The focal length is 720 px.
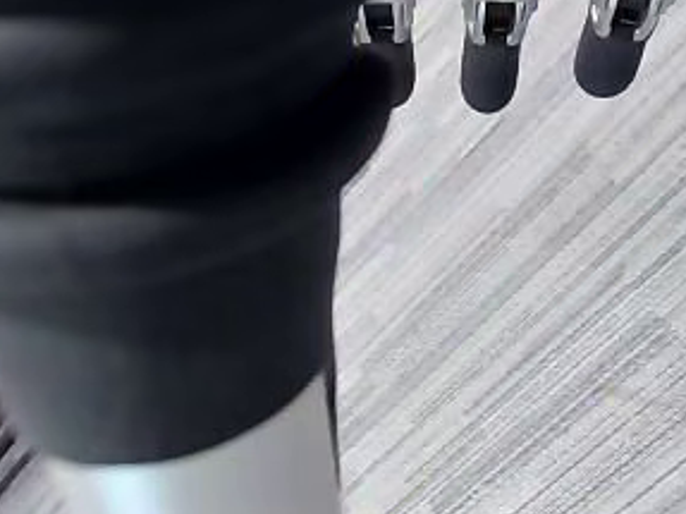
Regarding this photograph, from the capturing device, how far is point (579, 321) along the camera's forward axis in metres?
0.679

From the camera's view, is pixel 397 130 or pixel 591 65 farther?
pixel 397 130

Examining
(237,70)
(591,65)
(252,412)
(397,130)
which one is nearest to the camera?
(237,70)

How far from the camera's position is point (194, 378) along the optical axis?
0.074 m

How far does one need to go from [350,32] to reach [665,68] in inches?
28.33

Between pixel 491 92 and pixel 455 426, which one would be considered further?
pixel 455 426

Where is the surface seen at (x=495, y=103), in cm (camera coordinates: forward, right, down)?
(19.7, 4.3, -4.3)

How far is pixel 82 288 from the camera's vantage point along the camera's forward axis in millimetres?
62

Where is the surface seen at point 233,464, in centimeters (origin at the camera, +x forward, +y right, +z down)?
(7.9, -1.1, 2.1)

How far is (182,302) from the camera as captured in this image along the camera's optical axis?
0.224 feet

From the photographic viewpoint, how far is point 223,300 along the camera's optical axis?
70mm

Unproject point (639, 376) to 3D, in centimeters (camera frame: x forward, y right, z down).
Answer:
(61.8, 25.0, 9.9)

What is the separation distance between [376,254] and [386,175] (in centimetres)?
11.4

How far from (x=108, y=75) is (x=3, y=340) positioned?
0.095 ft

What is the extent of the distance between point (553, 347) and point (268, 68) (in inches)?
26.52

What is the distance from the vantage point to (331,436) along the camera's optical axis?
3.50 inches

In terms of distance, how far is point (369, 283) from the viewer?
0.928 meters

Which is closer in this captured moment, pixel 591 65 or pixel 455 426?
pixel 591 65

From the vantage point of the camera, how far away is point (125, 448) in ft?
0.251

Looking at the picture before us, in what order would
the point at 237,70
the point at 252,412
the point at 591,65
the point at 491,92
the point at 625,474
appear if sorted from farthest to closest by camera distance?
the point at 625,474 → the point at 491,92 → the point at 591,65 → the point at 252,412 → the point at 237,70

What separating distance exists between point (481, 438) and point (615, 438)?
0.143m

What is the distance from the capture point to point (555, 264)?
2.359 feet

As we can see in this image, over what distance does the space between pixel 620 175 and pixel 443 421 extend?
0.307 meters
